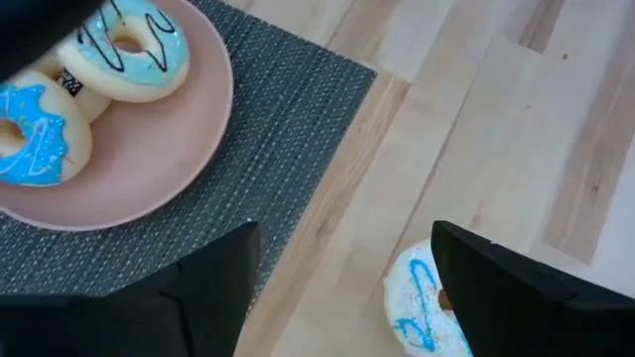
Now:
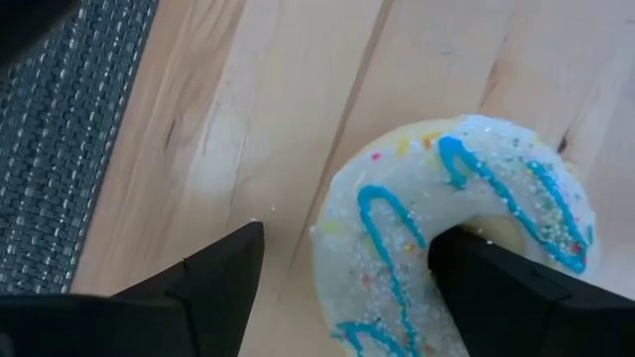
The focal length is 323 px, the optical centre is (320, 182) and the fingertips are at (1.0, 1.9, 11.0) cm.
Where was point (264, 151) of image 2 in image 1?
[364, 240]
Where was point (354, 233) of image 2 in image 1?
[407, 278]
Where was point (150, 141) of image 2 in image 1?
[312, 228]
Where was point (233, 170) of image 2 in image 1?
[349, 247]
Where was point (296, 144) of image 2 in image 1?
[379, 238]
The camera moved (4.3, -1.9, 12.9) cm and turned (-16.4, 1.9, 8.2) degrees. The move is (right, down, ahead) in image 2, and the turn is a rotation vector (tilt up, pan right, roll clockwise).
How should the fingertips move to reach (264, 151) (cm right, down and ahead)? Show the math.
Same point in image 1: (364, 240)
Lens distortion: small
Corrected for the turn = (364, 240) rotated by (16.4, -1.9, -8.2) degrees = (354, 141)
Parallax in x = 354 - 264 = 90 px
Pixels from centre = 354 - 320 = 34 px
Depth = (focal length * move right - pixels from centre * move ahead) / parallax = (323 * 4.3 - 34 * 12.9) / 90 = (1388.9 - 438.6) / 90 = 950.3 / 90 = 10.6 cm
Right of the camera = (x - centre x) * depth / focal length = (264 - 320) * 10.6 / 323 = -1.8 cm
Down from the camera = (y - centre y) * depth / focal length = (151 - 182) * 10.6 / 323 = -1.0 cm
From the fingertips = (right, down, depth) - fingertips = (-1.8, -1.0, 10.6) - (1.0, 1.9, 11.0) = (-2.8, -2.9, -0.4) cm
If I closed now, would that point be between the fingertips? no
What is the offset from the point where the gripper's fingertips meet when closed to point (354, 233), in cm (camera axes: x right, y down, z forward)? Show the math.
Same point in image 1: (407, 278)
Lens distortion: small
Corrected for the turn = (407, 278) rotated by (16.4, -1.9, -8.2) degrees = (398, 171)
Parallax in y = 171 - 233 = -62 px
Pixels from centre = 171 - 182 = -11 px
Depth = (focal length * move down - pixels from centre * move ahead) / parallax = (323 * (-1.9) - (-11) * 12.9) / (-62) = (-613.7 - (-141.9)) / (-62) = -471.8 / (-62) = 7.6 cm
Right of the camera = (x - centre x) * depth / focal length = (354 - 320) * 7.6 / 323 = 0.8 cm
Down from the camera = (y - centre y) * depth / focal length = (233 - 182) * 7.6 / 323 = 1.2 cm
From the fingertips = (right, down, depth) - fingertips = (0.8, 1.2, 7.6) - (1.0, 1.9, 11.0) = (-0.2, -0.7, -3.4) cm
If I closed now, would that point be between the fingertips? maybe
